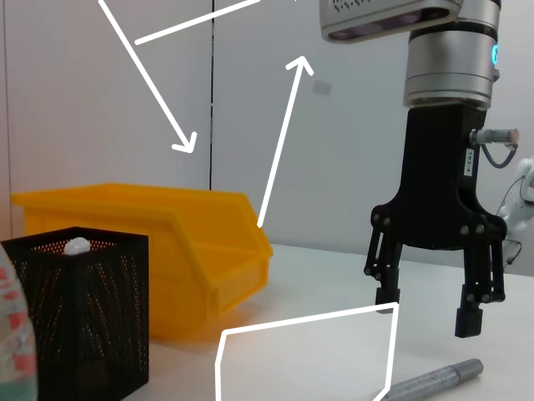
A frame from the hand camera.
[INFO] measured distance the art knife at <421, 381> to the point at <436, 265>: 412 mm
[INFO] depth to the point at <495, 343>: 471 mm
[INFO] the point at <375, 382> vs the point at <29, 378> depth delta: 207 mm
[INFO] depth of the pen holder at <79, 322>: 309 mm
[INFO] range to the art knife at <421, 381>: 365 mm
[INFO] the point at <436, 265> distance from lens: 751 mm
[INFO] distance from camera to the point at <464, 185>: 351 mm
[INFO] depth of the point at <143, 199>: 578 mm
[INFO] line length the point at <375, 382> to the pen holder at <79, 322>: 221 mm
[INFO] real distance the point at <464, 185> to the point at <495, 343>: 200 mm
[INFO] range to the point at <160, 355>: 423 mm
